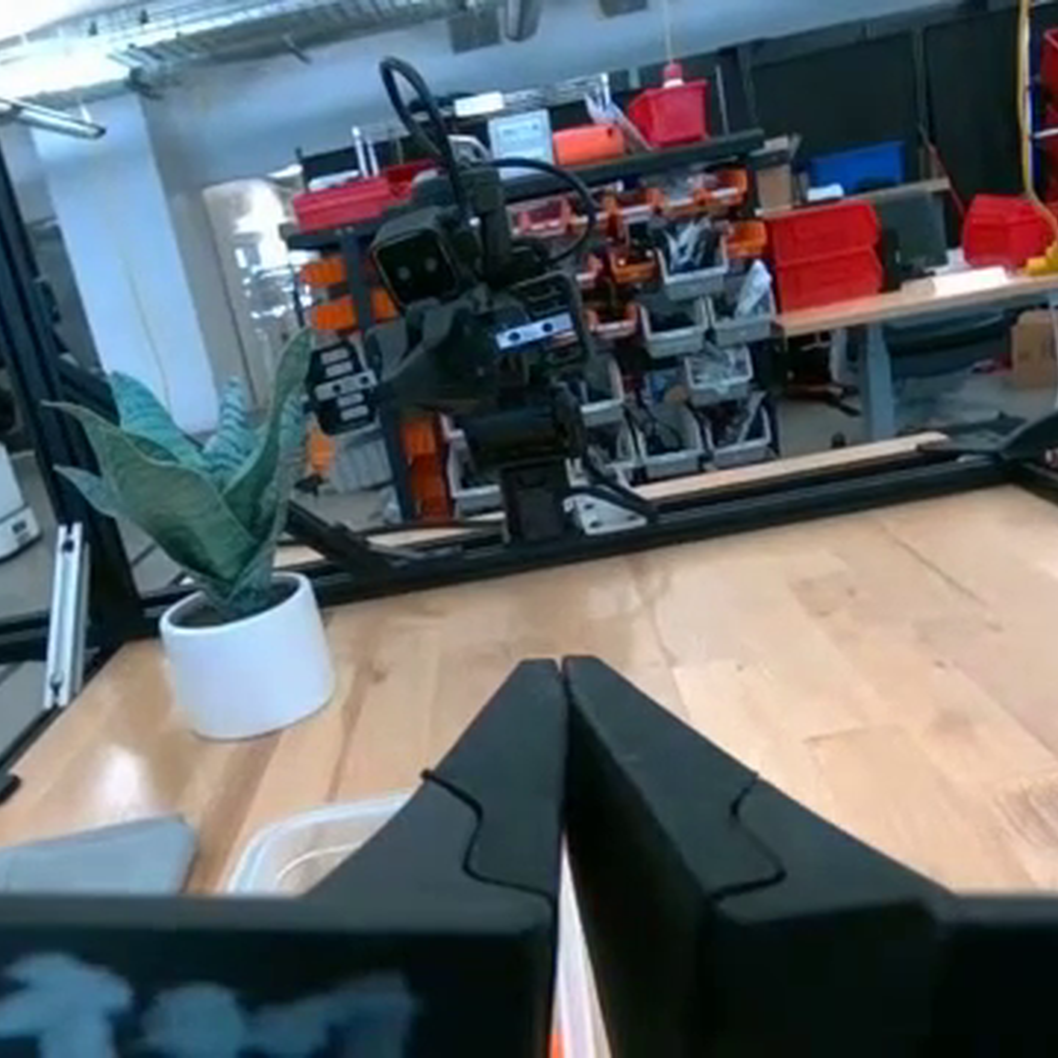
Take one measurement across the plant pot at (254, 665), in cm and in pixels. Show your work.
Real size ≈ 9.4 cm
Edge pixels: (173, 678), (324, 641)
Apparent size = √((324 - 173)² + (678 - 641)²) = 155 px
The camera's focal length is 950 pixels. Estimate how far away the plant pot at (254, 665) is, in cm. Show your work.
Distance from the camera = focal length · real size / apparent size = 950 · 9.4 / 155 = 57.6 cm
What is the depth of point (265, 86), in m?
4.726
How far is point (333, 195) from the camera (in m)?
2.576
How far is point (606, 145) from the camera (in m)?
2.227
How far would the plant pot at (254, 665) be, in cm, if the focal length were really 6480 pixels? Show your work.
Distance from the camera = focal length · real size / apparent size = 6480 · 9.4 / 155 = 393.0 cm
